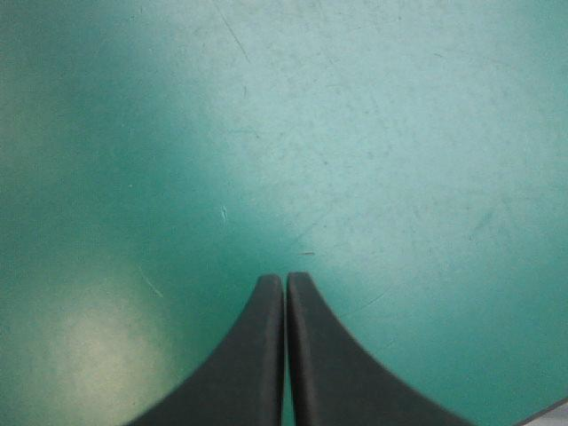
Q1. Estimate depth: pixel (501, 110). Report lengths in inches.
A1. around 9.9 inches

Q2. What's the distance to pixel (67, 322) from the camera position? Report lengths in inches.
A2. around 9.3 inches

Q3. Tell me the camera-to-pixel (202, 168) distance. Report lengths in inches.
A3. around 9.7 inches

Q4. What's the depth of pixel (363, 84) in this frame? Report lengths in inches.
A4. around 9.9 inches

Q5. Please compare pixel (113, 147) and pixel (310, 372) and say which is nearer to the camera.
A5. pixel (310, 372)

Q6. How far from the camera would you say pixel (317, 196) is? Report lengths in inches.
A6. around 9.6 inches

